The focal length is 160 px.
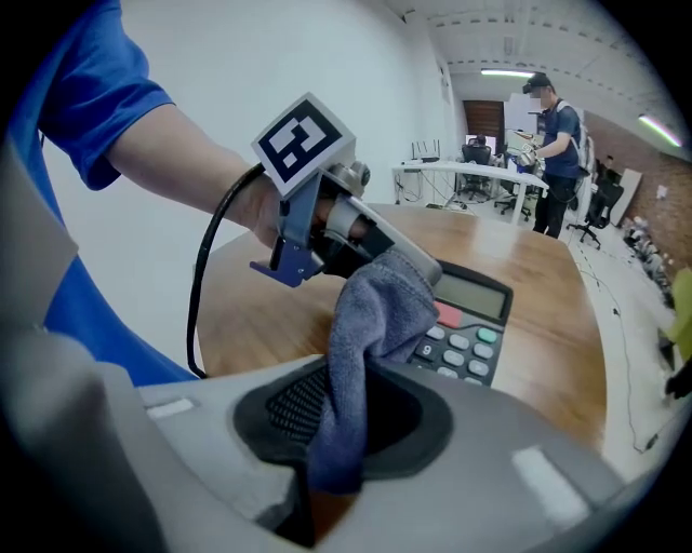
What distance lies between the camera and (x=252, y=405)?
4.7cm

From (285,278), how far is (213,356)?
177 millimetres

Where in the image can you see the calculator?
(475, 318)

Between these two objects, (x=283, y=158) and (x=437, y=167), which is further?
(x=437, y=167)

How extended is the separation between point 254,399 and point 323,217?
0.379ft

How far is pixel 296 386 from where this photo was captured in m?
0.07

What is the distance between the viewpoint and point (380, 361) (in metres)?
0.09

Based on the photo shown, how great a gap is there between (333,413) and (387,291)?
0.09 meters

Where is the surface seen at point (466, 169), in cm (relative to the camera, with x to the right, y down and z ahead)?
(91.8, -82.2, 95.8)

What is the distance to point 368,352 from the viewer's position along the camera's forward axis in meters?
0.10

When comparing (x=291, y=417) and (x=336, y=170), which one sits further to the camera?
(x=336, y=170)

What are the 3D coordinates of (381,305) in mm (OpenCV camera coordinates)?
(23, 20, 109)

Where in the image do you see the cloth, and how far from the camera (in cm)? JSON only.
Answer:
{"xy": [373, 313], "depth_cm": 10.5}

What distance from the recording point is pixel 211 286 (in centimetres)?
31.8

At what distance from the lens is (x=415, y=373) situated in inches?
3.00

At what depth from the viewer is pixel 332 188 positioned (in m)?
0.10

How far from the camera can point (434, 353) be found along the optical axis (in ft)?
0.40

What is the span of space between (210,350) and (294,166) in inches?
10.34

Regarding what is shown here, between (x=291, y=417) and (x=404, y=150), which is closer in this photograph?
(x=291, y=417)
